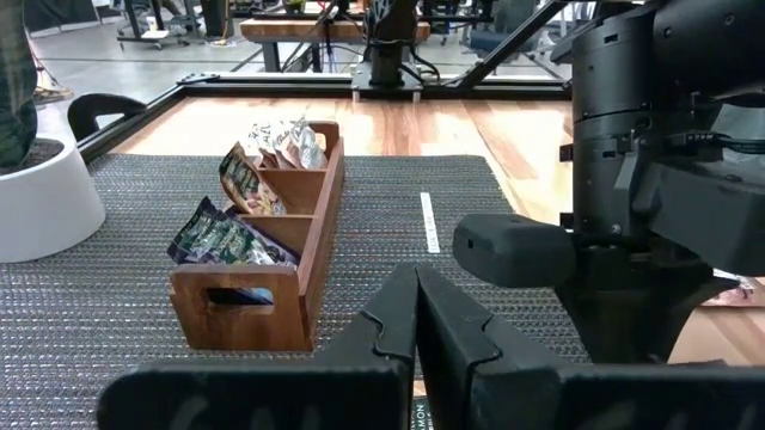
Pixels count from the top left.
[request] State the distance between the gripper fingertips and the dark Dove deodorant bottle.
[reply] I can't answer that: there isn't a dark Dove deodorant bottle in the photo.
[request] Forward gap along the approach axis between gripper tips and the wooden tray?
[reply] Approx. 18.7 cm.
